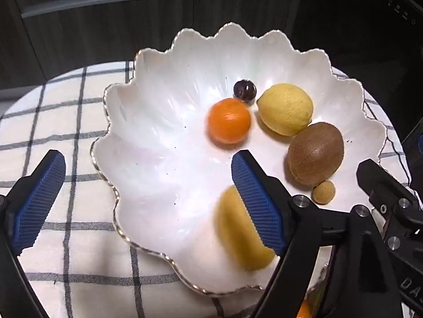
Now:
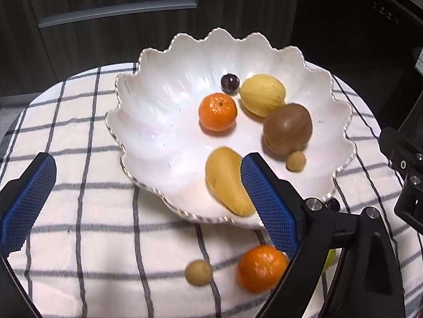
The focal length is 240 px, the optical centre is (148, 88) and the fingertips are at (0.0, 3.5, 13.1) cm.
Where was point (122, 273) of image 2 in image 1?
out of view
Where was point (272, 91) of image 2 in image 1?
[299, 108]
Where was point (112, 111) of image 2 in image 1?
[99, 139]
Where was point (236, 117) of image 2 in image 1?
[250, 130]
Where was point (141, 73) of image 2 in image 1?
[137, 81]
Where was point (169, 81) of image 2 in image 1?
[171, 90]
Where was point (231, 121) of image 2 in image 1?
[244, 133]
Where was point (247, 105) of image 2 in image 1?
[266, 121]
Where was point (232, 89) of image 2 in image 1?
[248, 99]
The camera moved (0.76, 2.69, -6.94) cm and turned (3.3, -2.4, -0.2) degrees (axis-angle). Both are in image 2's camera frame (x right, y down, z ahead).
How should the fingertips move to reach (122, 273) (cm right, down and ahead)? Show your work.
Same point in image 1: out of view, so can't triangulate
Depth by eye ≈ 17.5 cm
Right of the camera ≈ -2.5 cm
Down from the camera ≈ 17.3 cm
Offset = (right, down, depth) - fingertips = (-2.5, 17.3, 17.5) - (0.0, 3.5, 13.1) = (-2.5, 13.8, 4.4) cm
Between the fingers? no
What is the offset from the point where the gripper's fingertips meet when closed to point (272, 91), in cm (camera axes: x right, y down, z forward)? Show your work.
Same point in image 1: (299, 108)
Lens distortion: too large to triangulate
Depth by eye ≈ 26.3 cm
Right of the camera ≈ 15.0 cm
Down from the camera ≈ 0.4 cm
Offset = (right, down, depth) - fingertips = (15.0, 0.4, 26.3) - (0.0, 3.5, 13.1) = (15.0, -3.1, 13.2) cm
Between the fingers? no
